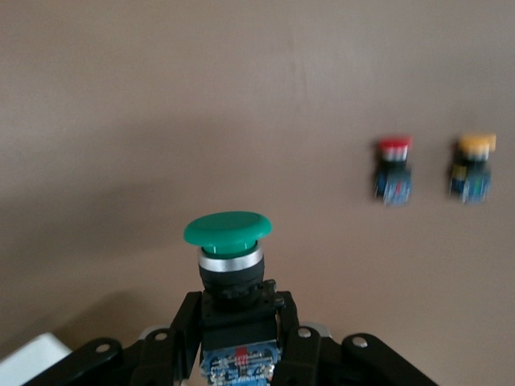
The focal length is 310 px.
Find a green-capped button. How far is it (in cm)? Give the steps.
Position in the image: (228, 233)
Opposite edges: (183, 234), (265, 234)
Size in the image = 265 − 183 = 82 px
True size ≈ 3.7 cm
Depth = focal length × true size / size in the image = 310 × 3.7 / 82 = 14.0 cm
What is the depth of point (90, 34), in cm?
32.1
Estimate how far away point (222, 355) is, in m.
0.138
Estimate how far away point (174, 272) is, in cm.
40.7
